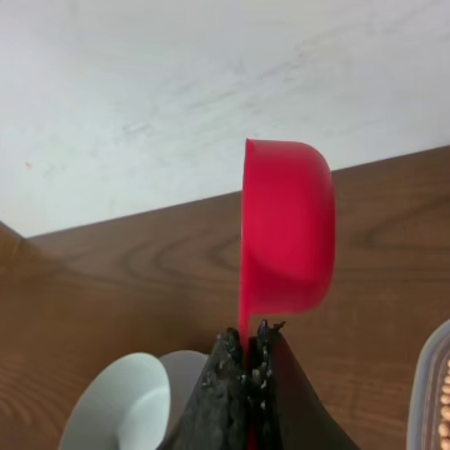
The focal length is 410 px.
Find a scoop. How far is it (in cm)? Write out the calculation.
Location: (288, 189)
Edge pixels: (242, 242), (334, 245)
Apparent size = √((334 - 242)² + (245 - 242)²) = 92 px
Actual size ≈ 2.2 cm
Depth = focal length × actual size / apparent size = 410 × 2.2 / 92 = 9.8 cm
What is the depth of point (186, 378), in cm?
34.5
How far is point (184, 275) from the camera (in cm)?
52.0
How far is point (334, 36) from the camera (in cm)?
35.4
